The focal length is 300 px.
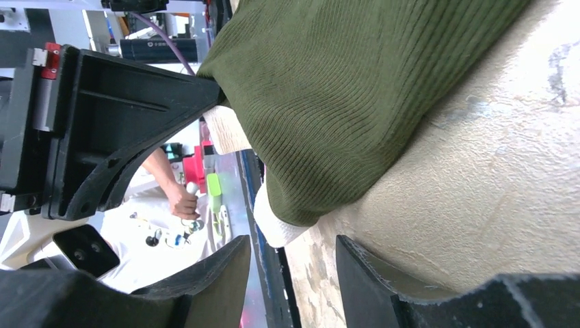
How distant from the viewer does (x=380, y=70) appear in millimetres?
101

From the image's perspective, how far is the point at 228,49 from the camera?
0.186 meters

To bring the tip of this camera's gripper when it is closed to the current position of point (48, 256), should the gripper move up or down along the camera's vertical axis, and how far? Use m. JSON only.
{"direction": "down", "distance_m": 0.022}

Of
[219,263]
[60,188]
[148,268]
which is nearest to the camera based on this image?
[219,263]

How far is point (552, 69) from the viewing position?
0.197 ft

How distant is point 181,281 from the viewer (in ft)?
0.268

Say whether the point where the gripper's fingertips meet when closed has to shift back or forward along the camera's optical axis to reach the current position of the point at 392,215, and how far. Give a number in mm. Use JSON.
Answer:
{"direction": "back", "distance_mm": 28}

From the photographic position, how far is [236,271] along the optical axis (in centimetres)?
11.1

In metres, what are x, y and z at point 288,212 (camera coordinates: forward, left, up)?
(0.146, 0.003, -0.022)

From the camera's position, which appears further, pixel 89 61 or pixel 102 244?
pixel 102 244

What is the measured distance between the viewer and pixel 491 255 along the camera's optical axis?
0.258ft

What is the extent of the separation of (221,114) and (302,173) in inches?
3.58

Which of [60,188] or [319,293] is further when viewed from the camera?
[319,293]

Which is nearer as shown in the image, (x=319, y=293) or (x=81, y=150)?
(x=81, y=150)

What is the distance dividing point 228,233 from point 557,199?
26.15 inches

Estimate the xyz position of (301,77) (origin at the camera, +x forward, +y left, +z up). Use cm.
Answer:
(14.1, -0.3, 4.3)

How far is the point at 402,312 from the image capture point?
57 millimetres

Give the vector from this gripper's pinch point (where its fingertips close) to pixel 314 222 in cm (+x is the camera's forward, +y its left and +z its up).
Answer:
(1.4, -1.3, 0.6)

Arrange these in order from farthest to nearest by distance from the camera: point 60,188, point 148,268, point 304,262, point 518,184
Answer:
1. point 148,268
2. point 304,262
3. point 60,188
4. point 518,184

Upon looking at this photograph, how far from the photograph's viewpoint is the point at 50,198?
0.171m

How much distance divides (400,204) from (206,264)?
0.073 m

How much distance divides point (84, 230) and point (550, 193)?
0.269 metres

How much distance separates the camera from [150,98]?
186mm

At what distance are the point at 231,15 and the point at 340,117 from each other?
1.105ft

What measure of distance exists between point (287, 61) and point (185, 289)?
4.58 inches

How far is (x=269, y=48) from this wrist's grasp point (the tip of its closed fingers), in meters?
0.103

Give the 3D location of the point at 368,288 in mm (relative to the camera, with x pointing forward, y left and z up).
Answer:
(81, -20, -33)
